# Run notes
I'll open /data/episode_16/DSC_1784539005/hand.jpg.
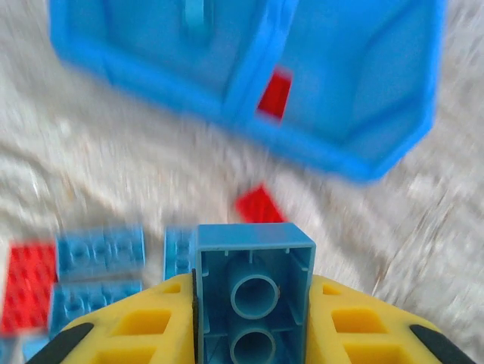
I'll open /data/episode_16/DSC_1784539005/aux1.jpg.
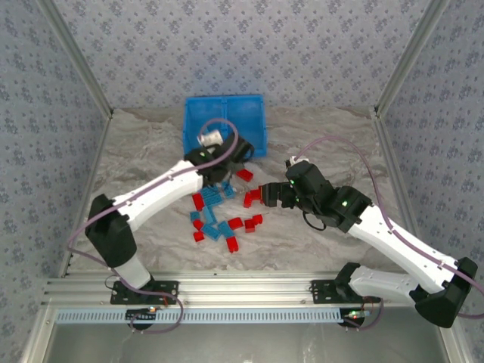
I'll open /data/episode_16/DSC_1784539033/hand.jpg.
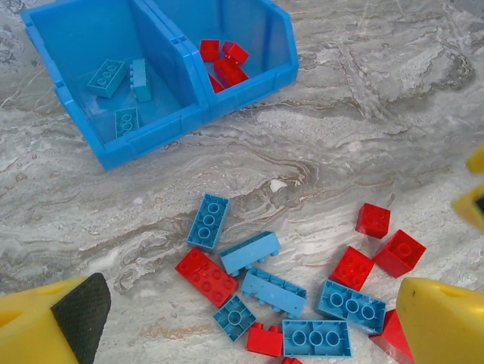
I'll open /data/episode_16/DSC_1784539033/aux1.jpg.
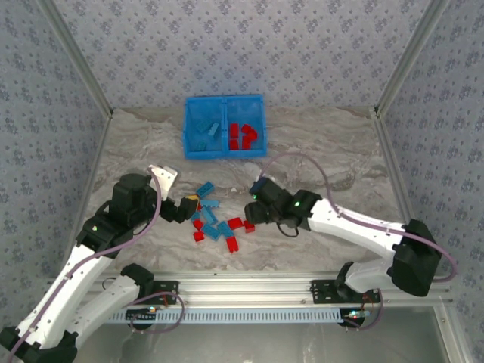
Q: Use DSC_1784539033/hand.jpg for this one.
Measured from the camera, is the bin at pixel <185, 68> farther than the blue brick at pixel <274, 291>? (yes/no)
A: yes
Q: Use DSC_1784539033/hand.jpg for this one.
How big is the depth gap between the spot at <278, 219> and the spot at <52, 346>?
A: 0.30 m
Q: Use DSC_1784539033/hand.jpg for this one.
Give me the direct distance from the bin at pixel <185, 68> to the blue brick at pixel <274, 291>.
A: 0.27 m
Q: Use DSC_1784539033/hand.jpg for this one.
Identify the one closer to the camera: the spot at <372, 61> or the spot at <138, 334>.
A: the spot at <138, 334>
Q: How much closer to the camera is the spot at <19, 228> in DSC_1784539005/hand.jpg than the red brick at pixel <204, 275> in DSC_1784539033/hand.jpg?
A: 0.07 m
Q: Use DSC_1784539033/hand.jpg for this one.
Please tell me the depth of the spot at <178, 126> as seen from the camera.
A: 0.38 m
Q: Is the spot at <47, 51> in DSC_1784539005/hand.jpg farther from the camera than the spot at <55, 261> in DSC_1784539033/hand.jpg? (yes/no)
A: no
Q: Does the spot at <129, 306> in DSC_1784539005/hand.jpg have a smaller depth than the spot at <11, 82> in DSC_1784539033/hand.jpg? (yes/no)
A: yes
